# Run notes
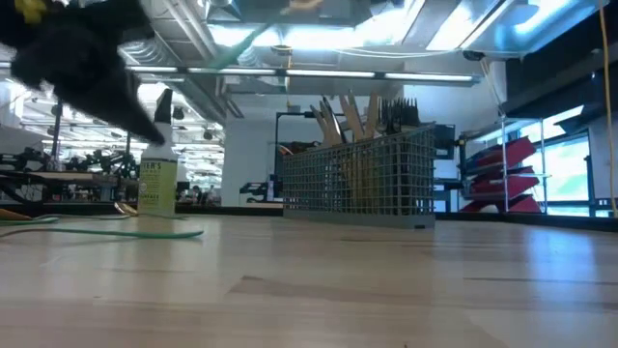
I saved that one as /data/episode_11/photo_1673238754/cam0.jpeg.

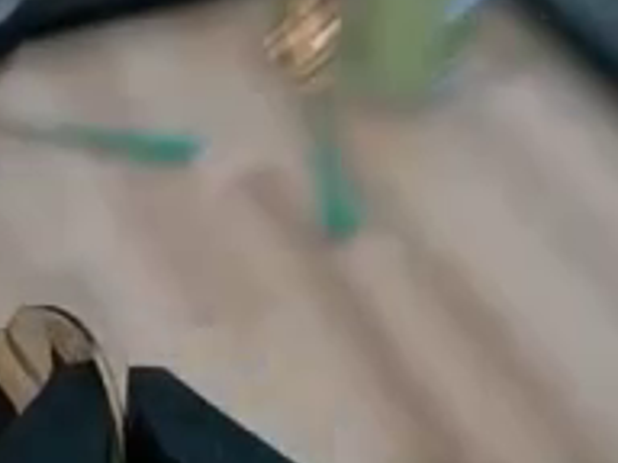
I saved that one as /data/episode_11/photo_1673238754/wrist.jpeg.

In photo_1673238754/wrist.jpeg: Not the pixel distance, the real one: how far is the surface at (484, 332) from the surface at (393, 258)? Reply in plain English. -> I'd say 52 millimeters.
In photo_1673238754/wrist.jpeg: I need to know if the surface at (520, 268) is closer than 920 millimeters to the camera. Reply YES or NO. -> YES
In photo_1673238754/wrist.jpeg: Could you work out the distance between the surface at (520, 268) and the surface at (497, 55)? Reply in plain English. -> approx 158 millimeters
